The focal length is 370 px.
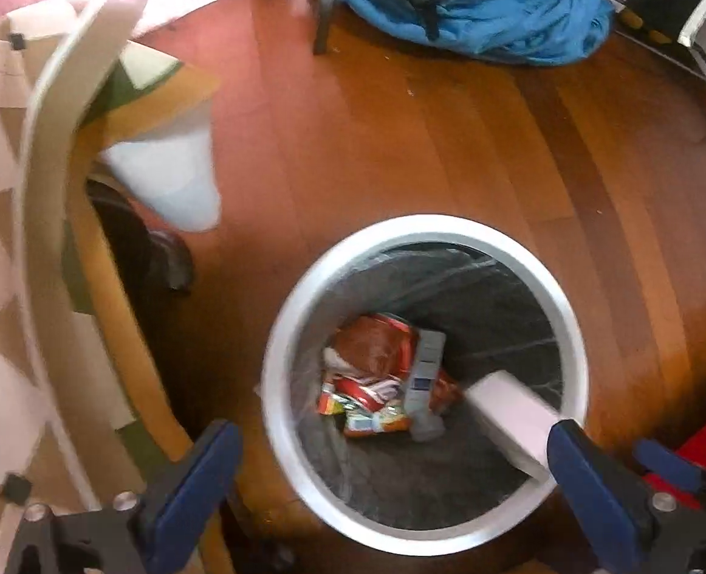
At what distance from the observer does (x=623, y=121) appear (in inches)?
27.07

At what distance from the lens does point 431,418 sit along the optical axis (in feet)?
1.40

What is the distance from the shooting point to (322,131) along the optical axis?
0.57 metres

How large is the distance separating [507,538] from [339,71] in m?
0.87

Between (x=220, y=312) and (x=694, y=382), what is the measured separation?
3.313ft

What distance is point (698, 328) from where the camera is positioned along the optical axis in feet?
1.99

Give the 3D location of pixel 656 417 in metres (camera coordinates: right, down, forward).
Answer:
(0.630, 0.266, 0.550)

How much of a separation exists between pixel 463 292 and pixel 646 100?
1002 millimetres

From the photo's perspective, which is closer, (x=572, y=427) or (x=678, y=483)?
(x=572, y=427)

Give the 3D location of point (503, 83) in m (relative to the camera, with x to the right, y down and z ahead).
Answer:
(0.300, -0.431, 0.646)

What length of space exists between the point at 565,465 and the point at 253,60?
0.74 m

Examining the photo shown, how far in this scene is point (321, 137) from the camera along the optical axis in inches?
22.48

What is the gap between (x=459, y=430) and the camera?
1.274ft

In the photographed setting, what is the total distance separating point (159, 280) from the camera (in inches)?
17.53

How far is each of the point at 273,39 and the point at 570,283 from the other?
2.387 feet

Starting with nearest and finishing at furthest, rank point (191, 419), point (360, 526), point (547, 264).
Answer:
1. point (360, 526)
2. point (191, 419)
3. point (547, 264)

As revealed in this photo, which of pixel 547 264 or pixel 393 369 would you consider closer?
pixel 393 369

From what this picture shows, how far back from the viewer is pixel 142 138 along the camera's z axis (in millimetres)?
282

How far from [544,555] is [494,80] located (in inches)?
35.87

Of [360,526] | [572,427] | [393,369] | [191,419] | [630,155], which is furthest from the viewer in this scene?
[630,155]

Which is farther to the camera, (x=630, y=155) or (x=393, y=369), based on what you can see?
(x=630, y=155)

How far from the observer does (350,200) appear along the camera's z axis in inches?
21.87

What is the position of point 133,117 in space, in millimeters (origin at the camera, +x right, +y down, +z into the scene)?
(-186, -143, 249)
